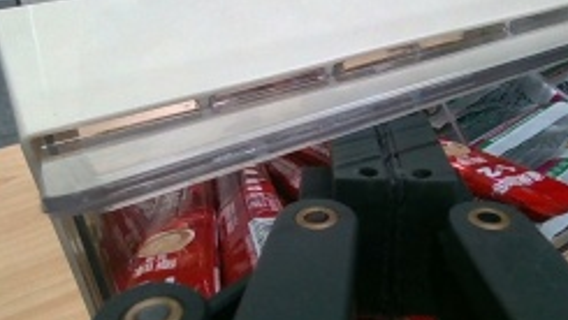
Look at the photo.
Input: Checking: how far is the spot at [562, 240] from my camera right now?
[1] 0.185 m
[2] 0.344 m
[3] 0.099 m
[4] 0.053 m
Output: [1]
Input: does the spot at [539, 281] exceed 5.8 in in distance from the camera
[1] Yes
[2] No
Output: [2]
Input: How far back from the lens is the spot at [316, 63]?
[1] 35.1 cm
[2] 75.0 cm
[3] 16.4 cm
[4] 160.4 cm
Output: [3]
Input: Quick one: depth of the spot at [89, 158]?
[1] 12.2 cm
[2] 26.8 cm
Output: [1]
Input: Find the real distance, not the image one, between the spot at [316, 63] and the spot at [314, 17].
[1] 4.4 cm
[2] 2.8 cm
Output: [2]
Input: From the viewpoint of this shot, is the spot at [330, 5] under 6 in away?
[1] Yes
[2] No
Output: [2]
